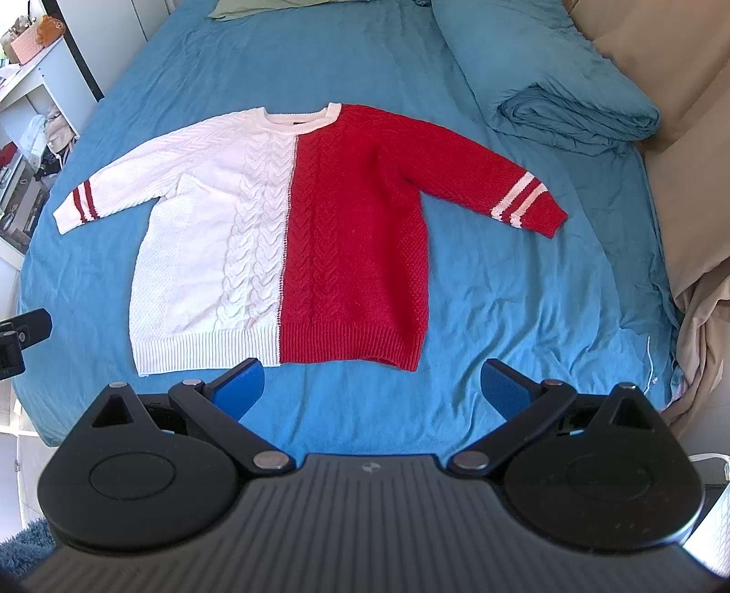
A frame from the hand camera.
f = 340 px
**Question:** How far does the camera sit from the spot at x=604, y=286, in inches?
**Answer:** About 23.2 inches

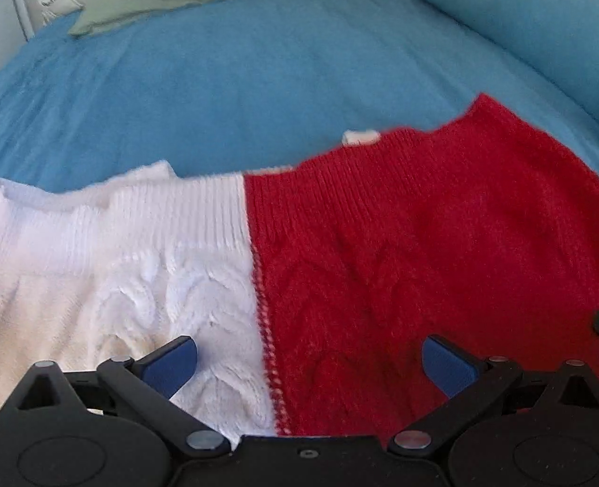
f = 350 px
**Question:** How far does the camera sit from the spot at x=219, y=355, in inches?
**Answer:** About 6.2 inches

